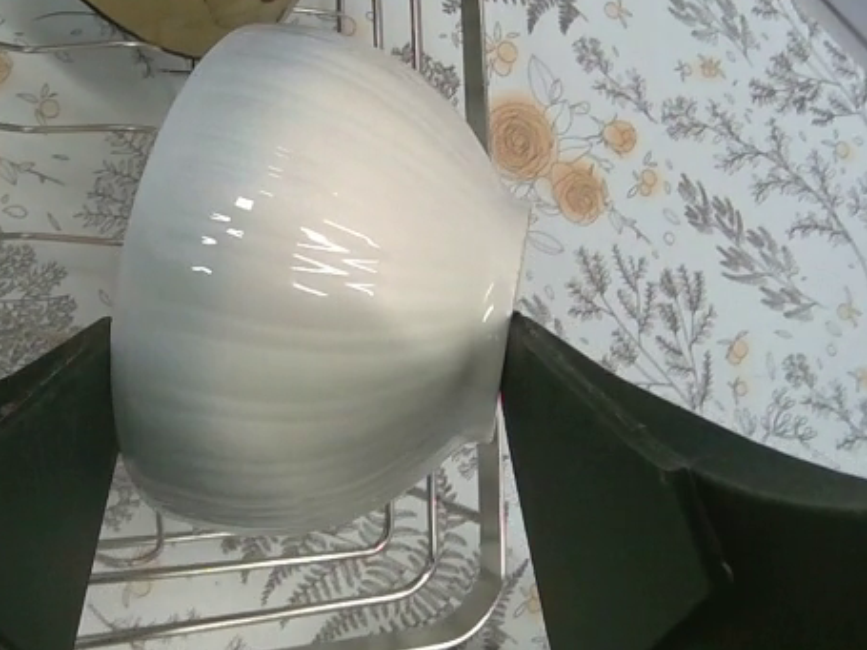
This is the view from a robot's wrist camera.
(1) For my lab report, what is the width of the white bowl @ (302, 288)?
Solution: 2.7 inches
(2) which of the white bowl @ (302, 288) and the dish rack @ (469, 58) does the camera see from farther away
Solution: the dish rack
(3) Work out how far the white bowl @ (302, 288) is from the dish rack @ (469, 58).
Solution: 5.5 inches
